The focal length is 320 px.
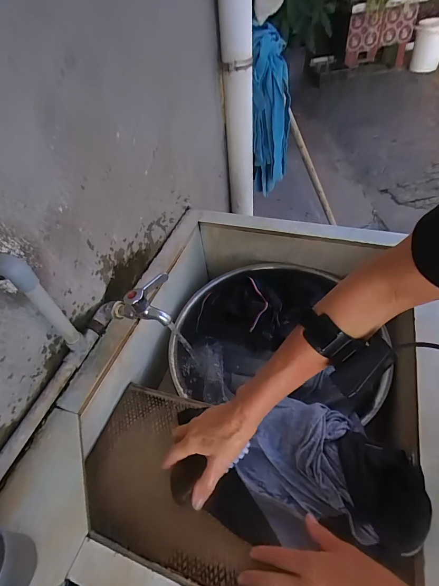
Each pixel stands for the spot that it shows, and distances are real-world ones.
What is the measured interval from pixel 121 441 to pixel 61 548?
161 mm

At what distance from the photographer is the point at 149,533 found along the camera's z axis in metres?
0.42

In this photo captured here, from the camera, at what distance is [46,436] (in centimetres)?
45.1

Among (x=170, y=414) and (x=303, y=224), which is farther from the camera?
(x=303, y=224)

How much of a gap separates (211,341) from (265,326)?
0.11m

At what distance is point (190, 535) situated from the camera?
40.5 cm

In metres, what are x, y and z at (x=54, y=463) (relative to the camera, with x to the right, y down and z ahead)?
(-0.222, 0.229, 0.430)

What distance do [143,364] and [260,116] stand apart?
669mm

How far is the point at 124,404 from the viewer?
55.4 centimetres

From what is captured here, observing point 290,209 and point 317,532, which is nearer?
point 317,532

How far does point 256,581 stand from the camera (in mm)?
350

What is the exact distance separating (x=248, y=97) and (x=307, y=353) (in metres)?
0.68

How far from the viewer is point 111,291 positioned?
55.0cm

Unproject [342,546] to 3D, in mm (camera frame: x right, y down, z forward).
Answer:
(128, 263, 331)

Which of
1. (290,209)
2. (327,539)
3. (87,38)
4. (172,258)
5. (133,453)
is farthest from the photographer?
(290,209)

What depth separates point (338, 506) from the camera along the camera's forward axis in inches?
14.83

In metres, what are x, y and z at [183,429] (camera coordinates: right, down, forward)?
(-0.050, 0.189, 0.442)

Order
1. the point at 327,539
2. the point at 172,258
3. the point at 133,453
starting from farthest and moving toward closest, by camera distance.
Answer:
the point at 172,258, the point at 133,453, the point at 327,539

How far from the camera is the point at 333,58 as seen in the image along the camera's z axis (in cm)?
192.3

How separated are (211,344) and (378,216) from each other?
139.9cm

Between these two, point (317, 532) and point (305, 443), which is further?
point (305, 443)

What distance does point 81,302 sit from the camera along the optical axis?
0.49 meters

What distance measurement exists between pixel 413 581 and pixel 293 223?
0.57m
